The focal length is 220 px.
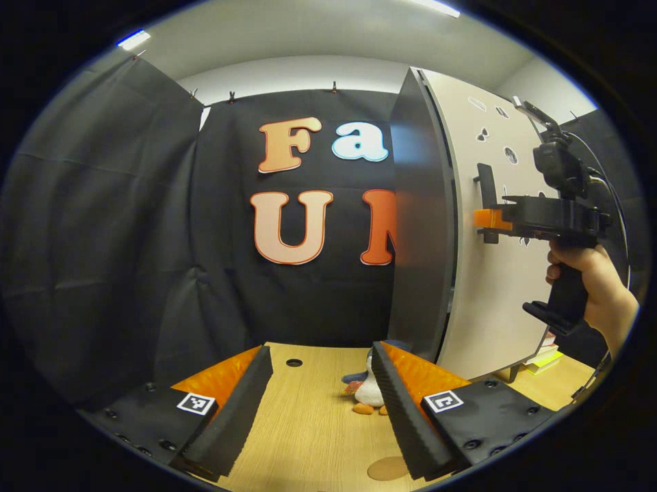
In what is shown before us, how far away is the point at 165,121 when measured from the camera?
57.6 cm

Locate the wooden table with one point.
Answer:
[306,424]

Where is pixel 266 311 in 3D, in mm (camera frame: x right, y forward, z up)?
(-254, 842, -307)

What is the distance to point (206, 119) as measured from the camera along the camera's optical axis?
0.806 metres

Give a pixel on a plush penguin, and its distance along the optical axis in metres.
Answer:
(365,393), 0.404 metres

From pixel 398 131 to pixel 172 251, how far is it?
0.919m

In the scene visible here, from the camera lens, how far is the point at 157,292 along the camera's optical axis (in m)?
0.572

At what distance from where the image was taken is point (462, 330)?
33.1 cm

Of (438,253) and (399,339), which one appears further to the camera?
(399,339)

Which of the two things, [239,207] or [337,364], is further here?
[239,207]

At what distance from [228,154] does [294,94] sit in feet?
1.616

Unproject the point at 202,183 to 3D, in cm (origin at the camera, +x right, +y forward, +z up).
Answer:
(-53.7, 79.6, 31.0)

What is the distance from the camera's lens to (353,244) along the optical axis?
2.636 feet

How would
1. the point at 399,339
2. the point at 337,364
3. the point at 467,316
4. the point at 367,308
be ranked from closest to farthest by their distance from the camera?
1. the point at 467,316
2. the point at 399,339
3. the point at 337,364
4. the point at 367,308

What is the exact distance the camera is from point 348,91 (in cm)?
84.6

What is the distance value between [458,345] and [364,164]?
774 mm

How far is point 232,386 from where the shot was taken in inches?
3.22

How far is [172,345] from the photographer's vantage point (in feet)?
1.890

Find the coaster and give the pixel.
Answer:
(387, 469)

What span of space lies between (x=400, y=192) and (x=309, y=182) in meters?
0.362
